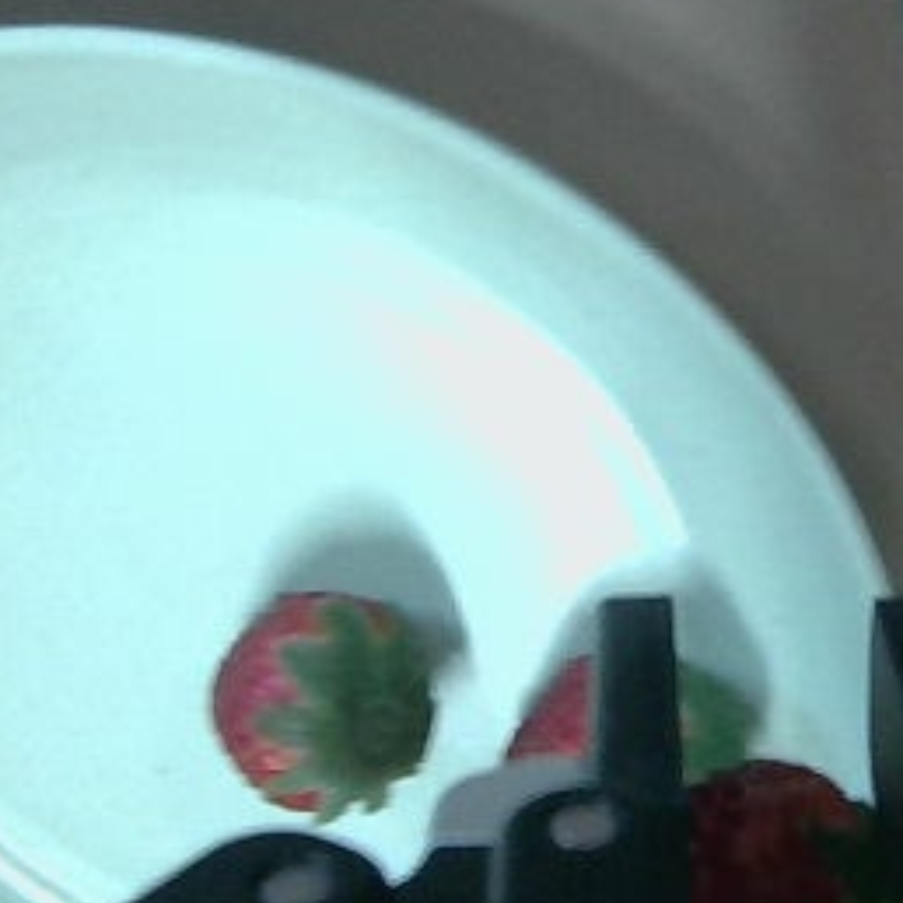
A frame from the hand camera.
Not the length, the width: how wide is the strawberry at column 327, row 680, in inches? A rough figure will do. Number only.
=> 1
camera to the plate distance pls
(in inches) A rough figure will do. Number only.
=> 9
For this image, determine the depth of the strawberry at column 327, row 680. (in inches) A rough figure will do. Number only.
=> 9
